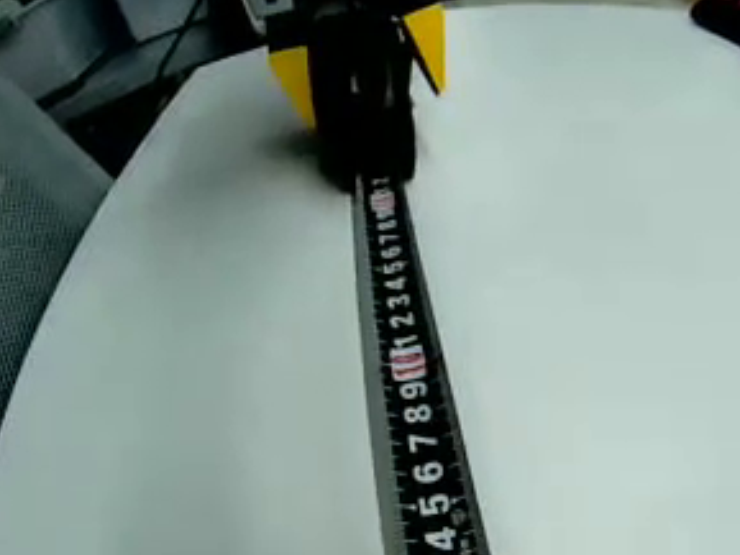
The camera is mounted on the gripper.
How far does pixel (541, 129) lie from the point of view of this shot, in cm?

29.5 cm

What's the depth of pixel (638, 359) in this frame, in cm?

16.5 cm

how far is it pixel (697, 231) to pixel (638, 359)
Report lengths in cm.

8.7 cm

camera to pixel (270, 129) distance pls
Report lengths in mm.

364 mm

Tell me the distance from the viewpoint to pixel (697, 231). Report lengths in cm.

21.0 cm

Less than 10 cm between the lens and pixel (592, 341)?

no

